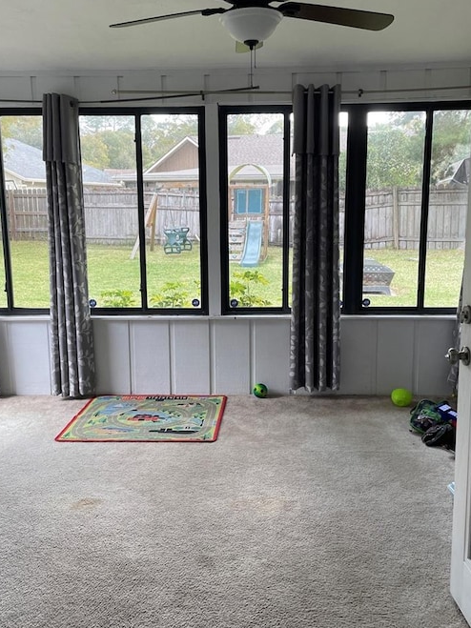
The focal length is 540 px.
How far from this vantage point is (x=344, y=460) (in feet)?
10.9

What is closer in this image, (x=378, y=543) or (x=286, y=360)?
(x=378, y=543)

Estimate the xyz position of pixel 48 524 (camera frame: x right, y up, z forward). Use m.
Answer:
(-0.91, -1.02, 2.69)

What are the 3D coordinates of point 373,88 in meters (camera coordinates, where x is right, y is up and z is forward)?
(1.04, 1.71, 4.05)

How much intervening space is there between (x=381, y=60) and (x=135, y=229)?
2267 mm

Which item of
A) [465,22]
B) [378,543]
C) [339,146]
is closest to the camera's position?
[378,543]

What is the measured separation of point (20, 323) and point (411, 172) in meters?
3.35

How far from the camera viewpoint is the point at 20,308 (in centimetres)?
454

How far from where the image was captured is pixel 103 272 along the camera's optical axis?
4.46 metres

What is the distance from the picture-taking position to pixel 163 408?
4.20 meters

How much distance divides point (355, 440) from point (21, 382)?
275cm

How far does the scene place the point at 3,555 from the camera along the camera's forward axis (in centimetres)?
246

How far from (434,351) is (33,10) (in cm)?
359

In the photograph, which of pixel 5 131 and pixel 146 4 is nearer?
pixel 146 4

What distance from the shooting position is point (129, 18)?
3026 mm

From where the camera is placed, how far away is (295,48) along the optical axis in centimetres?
359

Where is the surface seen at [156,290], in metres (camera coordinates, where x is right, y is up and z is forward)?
(-0.65, 0.20, 4.48)

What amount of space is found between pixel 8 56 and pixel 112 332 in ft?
7.02

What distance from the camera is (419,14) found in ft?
9.75

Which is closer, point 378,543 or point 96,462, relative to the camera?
point 378,543

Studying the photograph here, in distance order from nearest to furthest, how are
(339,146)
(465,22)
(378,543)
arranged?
(378,543) → (465,22) → (339,146)

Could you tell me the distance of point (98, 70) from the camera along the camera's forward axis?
414 centimetres

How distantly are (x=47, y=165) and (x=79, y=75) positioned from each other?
2.45 ft
